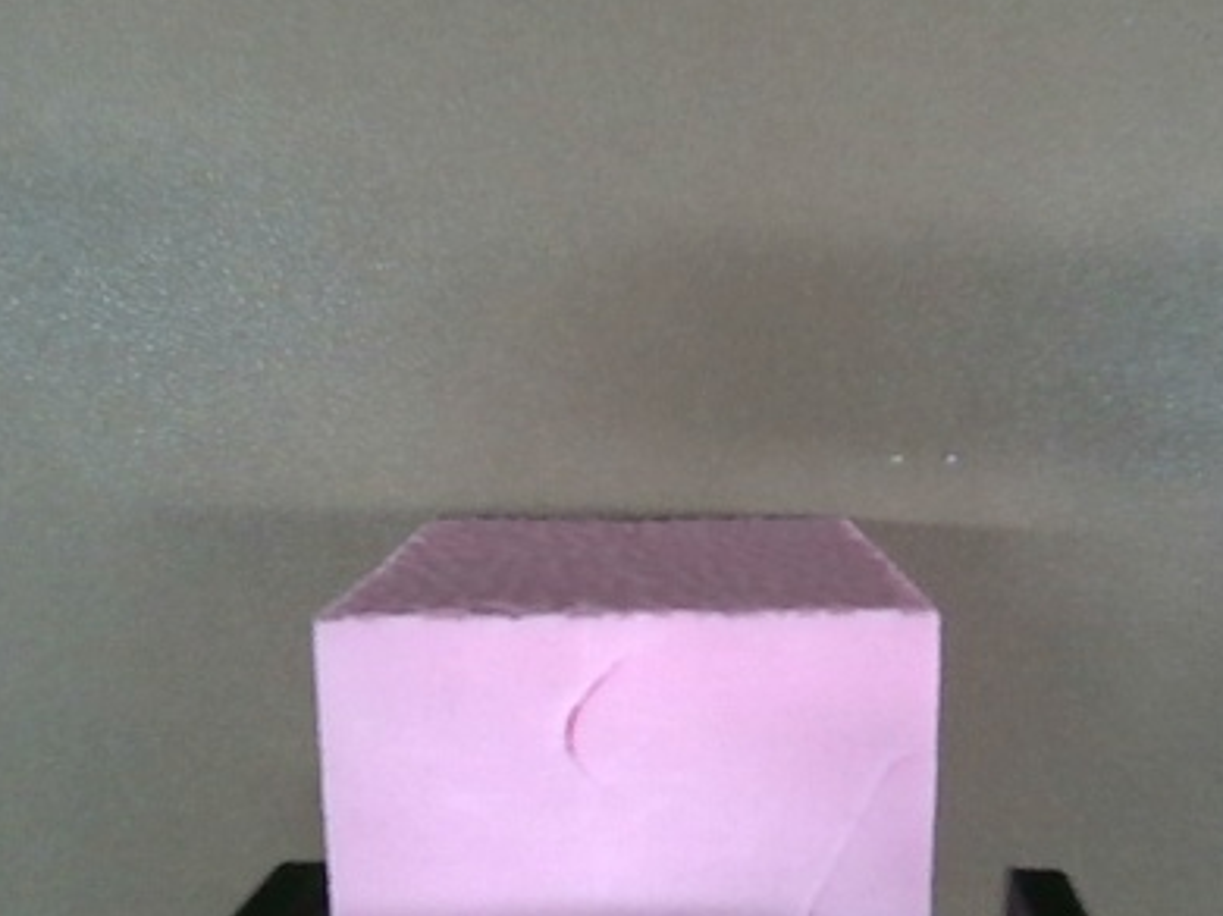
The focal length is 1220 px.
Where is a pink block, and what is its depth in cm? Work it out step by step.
Pixel: (628, 751)
Edges: (329, 861), (928, 847)
Span in pixels = sqrt((928 - 329)**2 + (861 - 847)**2) = 599 px
True span ~ 5.9 cm
Depth = focal length * true span / span in pixels = 1220 * 5.9 / 599 = 12.0 cm
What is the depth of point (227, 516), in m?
0.17
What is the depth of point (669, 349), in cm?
17.3
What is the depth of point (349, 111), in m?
0.17
